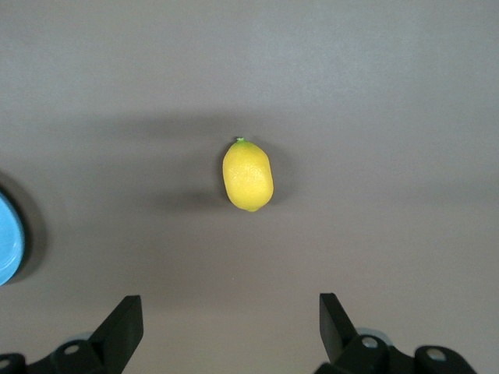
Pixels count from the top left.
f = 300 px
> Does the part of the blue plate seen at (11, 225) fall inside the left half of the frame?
yes
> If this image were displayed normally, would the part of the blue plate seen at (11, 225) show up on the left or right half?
left
